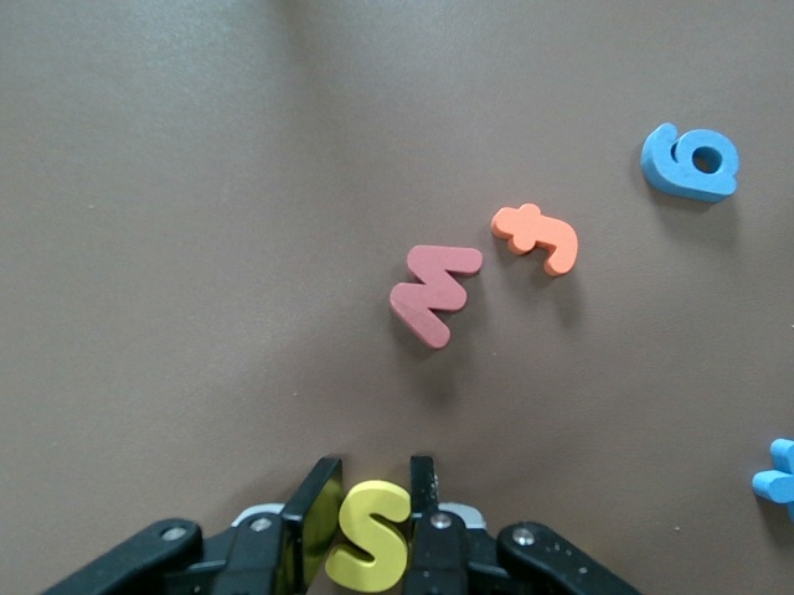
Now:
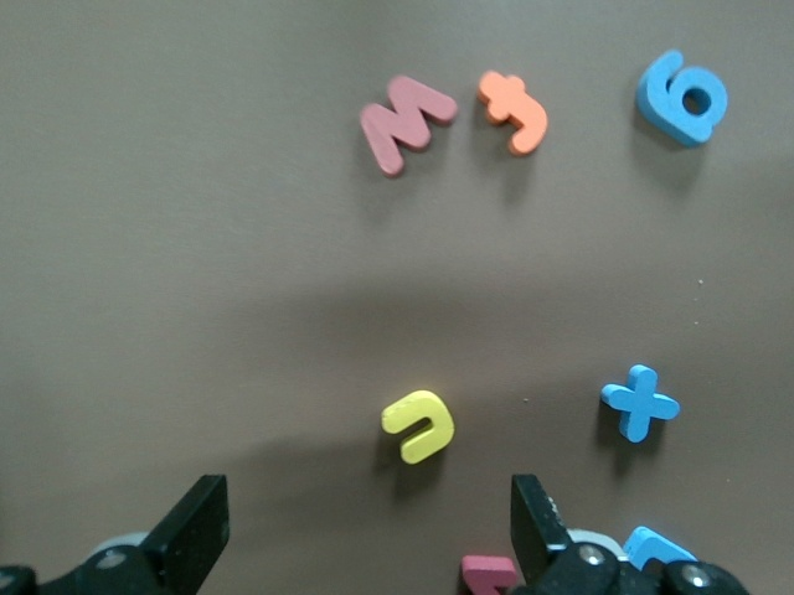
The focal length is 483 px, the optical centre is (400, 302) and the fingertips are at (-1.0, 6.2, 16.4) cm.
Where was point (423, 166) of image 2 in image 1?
[468, 323]
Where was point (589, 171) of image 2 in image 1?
[633, 262]
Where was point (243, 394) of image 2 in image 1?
out of view
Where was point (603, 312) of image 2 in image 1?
[712, 398]
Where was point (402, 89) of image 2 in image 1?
[422, 259]
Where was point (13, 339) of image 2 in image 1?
out of view
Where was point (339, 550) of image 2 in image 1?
out of view
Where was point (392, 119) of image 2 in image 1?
[423, 292]
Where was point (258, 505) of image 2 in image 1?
out of view
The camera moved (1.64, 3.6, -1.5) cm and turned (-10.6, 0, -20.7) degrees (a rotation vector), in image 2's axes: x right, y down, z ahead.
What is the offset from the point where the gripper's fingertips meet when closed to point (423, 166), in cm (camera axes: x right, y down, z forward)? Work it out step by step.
Same point in image 1: (468, 323)
Lens distortion: small
With the camera's turn undone = (468, 323) rotated by (10.6, 0, 20.7) degrees = (472, 258)
Disparity in y = 258 - 166 = 92 px
Pixels from centre = 258 - 302 = -44 px
Depth = (focal length * move down - pixels from centre * move ahead) / disparity = (483 * 3.6 - (-44) * (-1.5)) / 92 = (1738.8 - 66) / 92 = 1672.8 / 92 = 18.2 cm
Right of the camera = (x - centre x) * depth / focal length = (423 - 400) * 18.2 / 483 = 0.9 cm
Down from the camera = (y - centre y) * depth / focal length = (166 - 302) * 18.2 / 483 = -5.1 cm
From the fingertips = (right, down, depth) - fingertips = (0.9, -5.1, 18.2) - (-1.0, 6.2, 16.4) = (1.9, -11.3, 1.8) cm
Would closing now pinch that exact spot? no
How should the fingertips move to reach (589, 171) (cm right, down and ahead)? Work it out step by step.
Same point in image 1: (633, 262)
Lens distortion: small
With the camera's turn undone = (633, 262) rotated by (10.6, 0, 20.7) degrees = (652, 260)
Disparity in y = 260 - 171 = 89 px
Pixels from centre = 260 - 302 = -42 px
Depth = (focal length * move down - pixels from centre * move ahead) / disparity = (483 * 3.6 - (-42) * (-1.5)) / 89 = (1738.8 - 63) / 89 = 1675.8 / 89 = 18.8 cm
Right of the camera = (x - centre x) * depth / focal length = (589 - 400) * 18.8 / 483 = 7.4 cm
Down from the camera = (y - centre y) * depth / focal length = (171 - 302) * 18.8 / 483 = -5.1 cm
From the fingertips = (right, down, depth) - fingertips = (7.4, -5.1, 18.8) - (-1.0, 6.2, 16.4) = (8.4, -11.3, 2.4) cm
Would closing now pinch that exact spot? no
